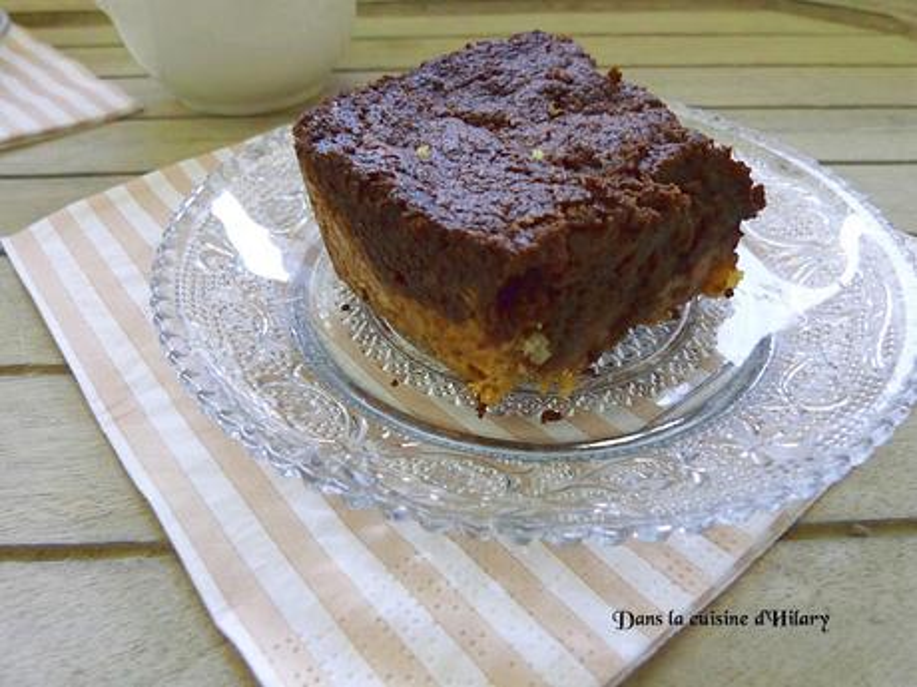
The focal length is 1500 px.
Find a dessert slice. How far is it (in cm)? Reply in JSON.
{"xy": [521, 208], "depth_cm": 28.1}
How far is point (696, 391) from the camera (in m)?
0.29
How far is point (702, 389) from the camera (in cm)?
29.1
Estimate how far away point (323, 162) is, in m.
0.30
